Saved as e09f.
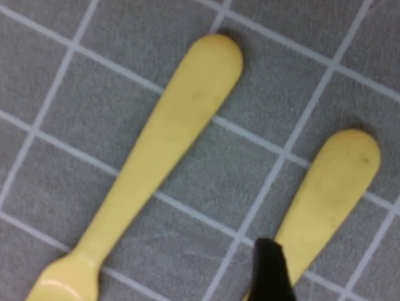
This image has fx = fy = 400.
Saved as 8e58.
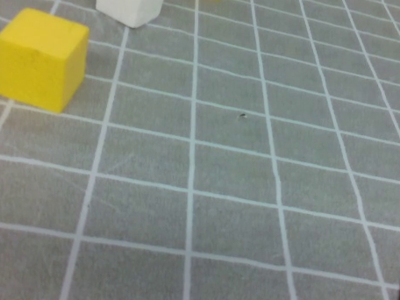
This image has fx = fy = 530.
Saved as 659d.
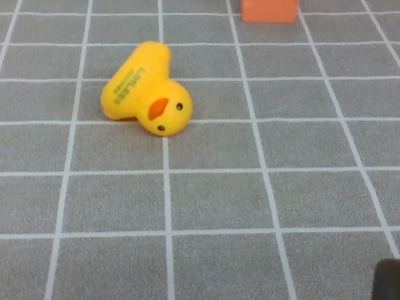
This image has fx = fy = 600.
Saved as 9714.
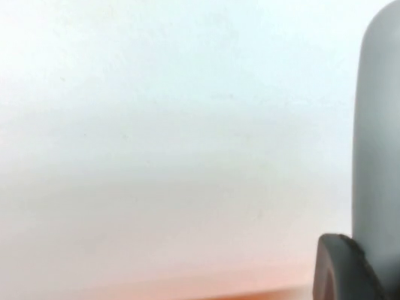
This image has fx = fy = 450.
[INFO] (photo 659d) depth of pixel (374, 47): 39.5 centimetres
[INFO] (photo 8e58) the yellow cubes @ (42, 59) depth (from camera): 24.4 centimetres
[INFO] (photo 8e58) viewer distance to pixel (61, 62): 24.4 centimetres
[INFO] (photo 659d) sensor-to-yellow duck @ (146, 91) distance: 30.7 centimetres
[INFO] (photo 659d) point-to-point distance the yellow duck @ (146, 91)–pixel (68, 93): 6.3 centimetres
